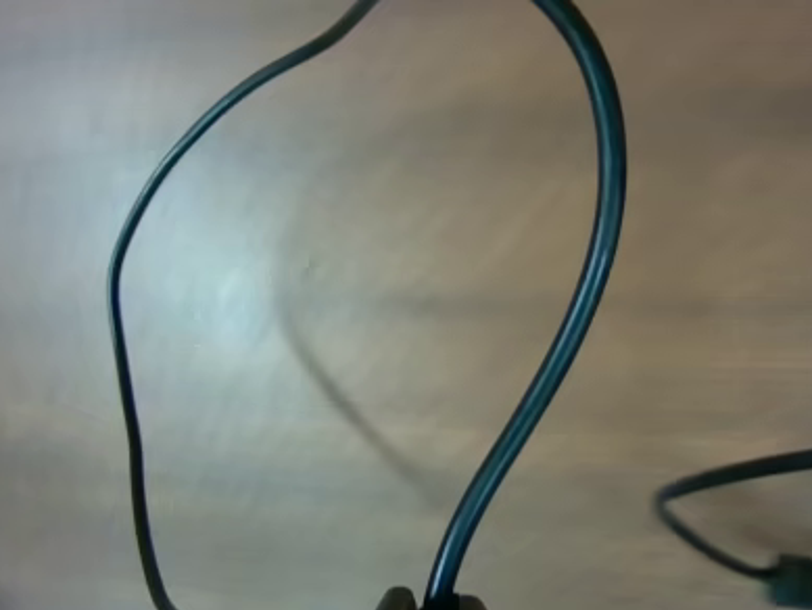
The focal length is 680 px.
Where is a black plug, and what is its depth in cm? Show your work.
Position in the image: (802, 581)
Opposite edges: (799, 609), (805, 557)
Size in pixels = sqrt((805 - 799)**2 + (609 - 557)**2) = 52 px
True size ~ 1.6 cm
Depth = focal length * true size / size in pixels = 680 * 1.6 / 52 = 20.9 cm
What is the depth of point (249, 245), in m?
0.251
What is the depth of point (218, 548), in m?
0.265
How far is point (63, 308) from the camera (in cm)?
27.7
